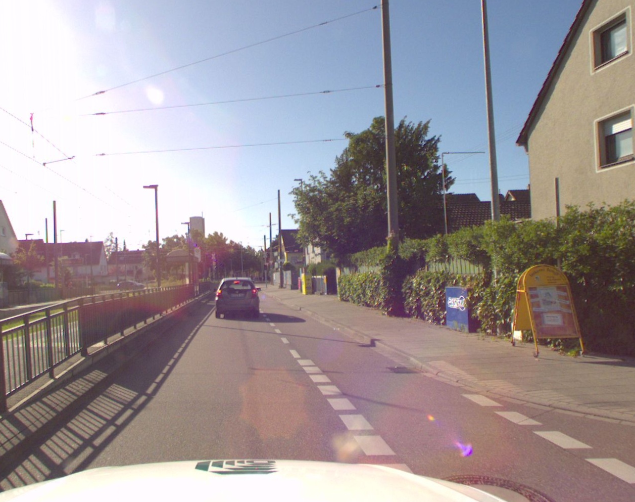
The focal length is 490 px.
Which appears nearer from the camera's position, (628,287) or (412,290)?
(628,287)

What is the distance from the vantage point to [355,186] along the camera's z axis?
2933 centimetres

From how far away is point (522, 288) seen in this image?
30.3 ft

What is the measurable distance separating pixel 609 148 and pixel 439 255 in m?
6.19

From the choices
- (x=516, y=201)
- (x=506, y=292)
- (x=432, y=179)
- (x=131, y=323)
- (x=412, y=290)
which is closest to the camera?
(x=506, y=292)

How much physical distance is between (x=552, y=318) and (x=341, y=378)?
3.81 meters

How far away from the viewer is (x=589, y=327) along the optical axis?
9.00 m

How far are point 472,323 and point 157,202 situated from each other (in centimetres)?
1130

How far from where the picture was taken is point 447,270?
44.8 ft

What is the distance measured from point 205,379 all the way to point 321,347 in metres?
3.81

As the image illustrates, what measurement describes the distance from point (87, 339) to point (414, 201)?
1815 centimetres

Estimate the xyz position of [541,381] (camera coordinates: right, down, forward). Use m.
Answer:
(2.91, 1.75, 7.19)

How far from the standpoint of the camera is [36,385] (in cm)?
568

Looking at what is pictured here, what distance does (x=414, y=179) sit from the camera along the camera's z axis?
23.1 meters

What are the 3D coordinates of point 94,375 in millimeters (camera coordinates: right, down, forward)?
(-3259, 1791, 6583)

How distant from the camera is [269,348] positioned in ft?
33.5

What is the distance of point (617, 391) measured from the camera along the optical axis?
6.67 m

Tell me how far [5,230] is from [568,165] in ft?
200

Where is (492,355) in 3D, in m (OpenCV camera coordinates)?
(2.79, 1.74, 8.75)

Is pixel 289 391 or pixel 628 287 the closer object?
pixel 289 391

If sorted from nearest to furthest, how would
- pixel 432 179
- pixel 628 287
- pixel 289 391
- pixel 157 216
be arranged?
pixel 289 391
pixel 628 287
pixel 157 216
pixel 432 179

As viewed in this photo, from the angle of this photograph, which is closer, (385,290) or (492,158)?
(492,158)

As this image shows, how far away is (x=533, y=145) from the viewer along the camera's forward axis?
18.6 metres
